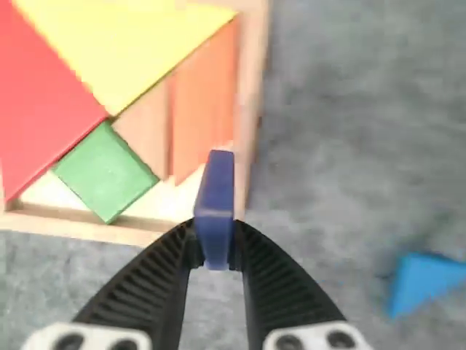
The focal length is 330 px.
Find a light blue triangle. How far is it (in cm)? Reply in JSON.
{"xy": [423, 281], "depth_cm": 16.1}
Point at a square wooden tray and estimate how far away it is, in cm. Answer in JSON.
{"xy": [253, 87], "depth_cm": 14.2}
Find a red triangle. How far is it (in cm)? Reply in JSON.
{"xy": [36, 110], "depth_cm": 14.4}
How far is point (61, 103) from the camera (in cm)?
14.3
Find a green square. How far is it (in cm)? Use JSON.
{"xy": [105, 171], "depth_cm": 15.1}
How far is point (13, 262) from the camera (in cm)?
17.6
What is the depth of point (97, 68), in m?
0.14
